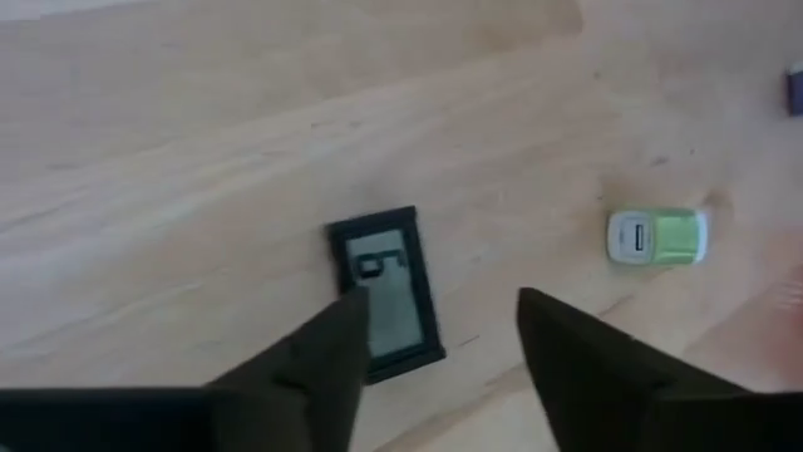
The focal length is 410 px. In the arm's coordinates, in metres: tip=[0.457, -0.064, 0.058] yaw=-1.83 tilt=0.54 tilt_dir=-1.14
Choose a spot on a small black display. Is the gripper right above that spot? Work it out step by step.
Small black display: at (385, 293)
Where the gripper would land: (383, 282)
Offset right in the picture: about 0.000 m
Offset up in the picture: about -0.004 m
Picture right, in the arm's axes = (cos(yaw), sin(yaw)) = (cos(-1.83), sin(-1.83)) = (-0.256, -0.967)
Picture up, in the arm's axes = (-sin(yaw), cos(yaw)) = (0.967, -0.256)
Move = offset right * picture right + offset up * picture up = 0.000 * (-0.256, -0.967) + (-0.004) * (0.967, -0.256) = (-0.004, 0.001) m
Goal = tip + move = (0.457, -0.064) + (-0.004, 0.001) = (0.453, -0.063) m
Length of the move = sqrt((-0.004)^2 + 0.001^2) = 0.004 m
Lined up (within 0.02 m)? 0.004 < 0.02, so yes
